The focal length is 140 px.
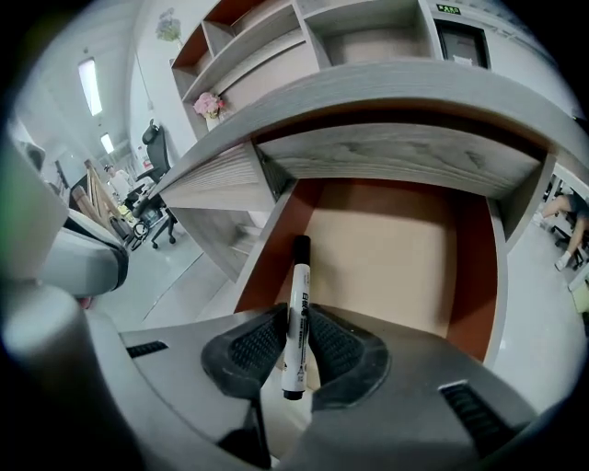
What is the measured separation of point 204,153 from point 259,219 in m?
0.84

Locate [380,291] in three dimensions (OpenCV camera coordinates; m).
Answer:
(0.075, 0.049, 0.110)

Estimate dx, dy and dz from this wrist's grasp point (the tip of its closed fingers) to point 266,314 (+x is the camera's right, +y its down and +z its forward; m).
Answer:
(-0.015, 0.002, -0.016)

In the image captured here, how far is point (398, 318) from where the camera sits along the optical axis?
9.3 cm

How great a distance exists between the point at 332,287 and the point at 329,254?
35 mm

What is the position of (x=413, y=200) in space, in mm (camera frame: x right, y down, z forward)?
(136, -43, 131)

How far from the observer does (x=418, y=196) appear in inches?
5.13

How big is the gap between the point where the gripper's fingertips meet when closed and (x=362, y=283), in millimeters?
70

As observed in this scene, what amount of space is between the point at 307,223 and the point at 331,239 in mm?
39

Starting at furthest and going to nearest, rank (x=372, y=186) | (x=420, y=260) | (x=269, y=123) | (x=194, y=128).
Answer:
(x=194, y=128) > (x=372, y=186) > (x=420, y=260) > (x=269, y=123)

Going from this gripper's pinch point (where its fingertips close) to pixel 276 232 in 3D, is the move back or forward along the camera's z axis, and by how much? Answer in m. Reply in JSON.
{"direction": "forward", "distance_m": 0.023}

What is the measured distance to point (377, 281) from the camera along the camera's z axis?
0.12 meters

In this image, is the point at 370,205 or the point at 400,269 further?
the point at 370,205

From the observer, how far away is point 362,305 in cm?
11.1

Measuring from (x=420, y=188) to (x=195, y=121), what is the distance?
0.86 metres

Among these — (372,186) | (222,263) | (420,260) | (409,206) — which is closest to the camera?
(420,260)

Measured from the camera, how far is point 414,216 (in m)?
0.12

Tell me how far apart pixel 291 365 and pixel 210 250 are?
72.3 centimetres

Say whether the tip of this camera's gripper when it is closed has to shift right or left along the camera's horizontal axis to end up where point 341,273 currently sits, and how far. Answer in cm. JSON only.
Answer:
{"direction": "right", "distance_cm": 5.2}

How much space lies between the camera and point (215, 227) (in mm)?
661

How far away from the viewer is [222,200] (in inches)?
7.30

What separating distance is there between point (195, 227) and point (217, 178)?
0.57 metres

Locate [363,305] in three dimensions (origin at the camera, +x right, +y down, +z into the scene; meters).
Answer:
(0.060, 0.062, 0.110)

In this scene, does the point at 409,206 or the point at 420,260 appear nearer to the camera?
the point at 420,260

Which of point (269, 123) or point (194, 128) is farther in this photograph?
point (194, 128)

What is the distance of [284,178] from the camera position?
0.13 m

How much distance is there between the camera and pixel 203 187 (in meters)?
0.18
